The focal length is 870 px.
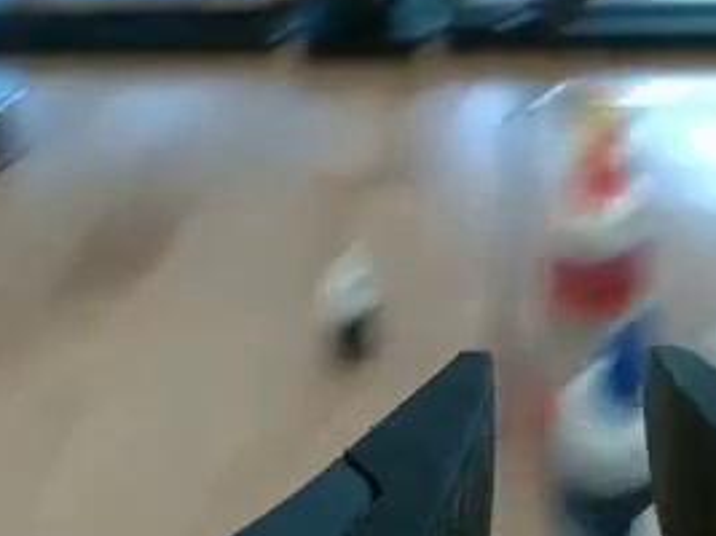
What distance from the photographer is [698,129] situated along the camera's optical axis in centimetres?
53.4

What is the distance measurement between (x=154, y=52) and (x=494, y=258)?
399mm

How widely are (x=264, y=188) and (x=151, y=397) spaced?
0.175 m

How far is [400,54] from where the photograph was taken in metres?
0.670

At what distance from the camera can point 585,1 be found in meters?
0.643

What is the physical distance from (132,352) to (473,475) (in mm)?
332

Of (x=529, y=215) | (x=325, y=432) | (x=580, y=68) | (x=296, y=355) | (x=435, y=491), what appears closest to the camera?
(x=435, y=491)

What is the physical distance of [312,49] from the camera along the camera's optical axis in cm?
67.6

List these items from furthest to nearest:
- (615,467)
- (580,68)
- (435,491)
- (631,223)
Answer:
(580,68), (631,223), (615,467), (435,491)

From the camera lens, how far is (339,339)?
1.213ft

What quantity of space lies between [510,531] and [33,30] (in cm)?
60.2

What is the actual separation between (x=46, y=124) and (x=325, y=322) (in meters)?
0.307

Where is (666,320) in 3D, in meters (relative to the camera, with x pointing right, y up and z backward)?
(0.140, -0.024, -0.380)

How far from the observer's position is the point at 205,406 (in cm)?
36.3

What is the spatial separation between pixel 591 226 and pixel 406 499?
221mm

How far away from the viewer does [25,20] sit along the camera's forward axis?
0.729m

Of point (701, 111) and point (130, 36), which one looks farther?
point (130, 36)

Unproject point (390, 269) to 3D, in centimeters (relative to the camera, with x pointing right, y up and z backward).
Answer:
(1.7, 0.0, -43.3)

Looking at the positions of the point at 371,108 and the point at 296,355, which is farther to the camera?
the point at 371,108

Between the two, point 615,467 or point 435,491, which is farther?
point 615,467

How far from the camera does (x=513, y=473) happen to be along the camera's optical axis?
316 mm

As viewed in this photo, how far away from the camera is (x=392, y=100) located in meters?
0.607

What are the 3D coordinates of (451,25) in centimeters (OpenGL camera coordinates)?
(7.3, 18.7, -66.0)
